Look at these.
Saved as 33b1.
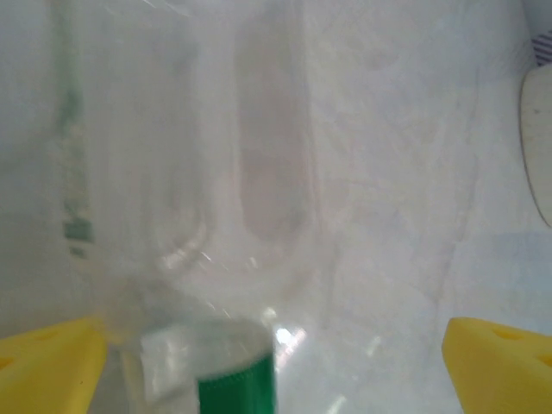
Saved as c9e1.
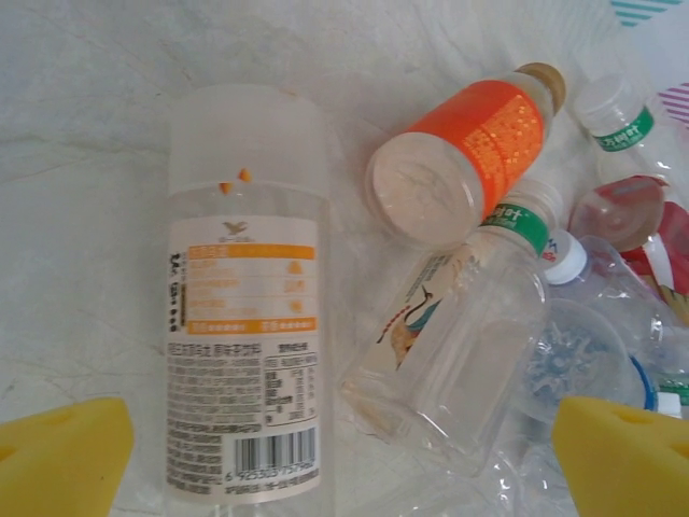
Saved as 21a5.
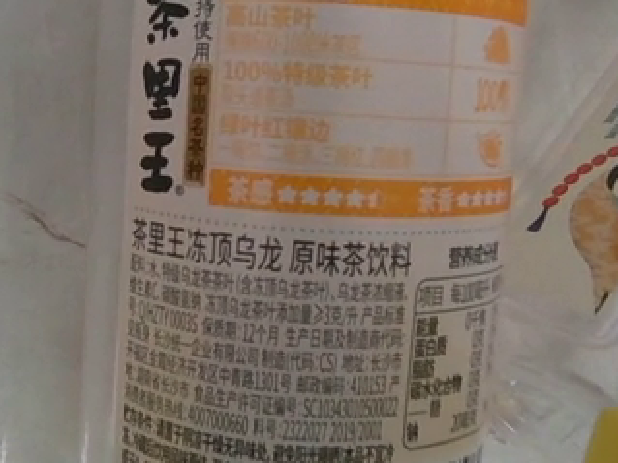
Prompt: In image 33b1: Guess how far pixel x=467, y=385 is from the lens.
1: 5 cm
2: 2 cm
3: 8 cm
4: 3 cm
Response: 3

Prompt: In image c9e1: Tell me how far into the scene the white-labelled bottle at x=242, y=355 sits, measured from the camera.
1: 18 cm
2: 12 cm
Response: 2

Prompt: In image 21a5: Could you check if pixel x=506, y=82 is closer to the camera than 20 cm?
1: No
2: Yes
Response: 2

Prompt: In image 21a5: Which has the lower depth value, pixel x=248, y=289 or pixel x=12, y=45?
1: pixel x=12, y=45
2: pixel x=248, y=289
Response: 2

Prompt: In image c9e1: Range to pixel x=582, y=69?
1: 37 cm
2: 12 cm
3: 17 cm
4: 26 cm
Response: 1

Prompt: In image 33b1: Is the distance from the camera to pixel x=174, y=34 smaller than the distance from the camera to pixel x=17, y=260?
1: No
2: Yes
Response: 1

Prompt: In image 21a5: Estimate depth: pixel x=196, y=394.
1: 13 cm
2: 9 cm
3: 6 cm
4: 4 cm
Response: 2

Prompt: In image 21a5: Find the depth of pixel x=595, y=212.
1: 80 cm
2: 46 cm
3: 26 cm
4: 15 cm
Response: 4

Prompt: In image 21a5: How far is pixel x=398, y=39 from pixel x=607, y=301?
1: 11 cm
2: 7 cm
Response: 2

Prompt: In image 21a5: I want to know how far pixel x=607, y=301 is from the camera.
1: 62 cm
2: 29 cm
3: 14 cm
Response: 3

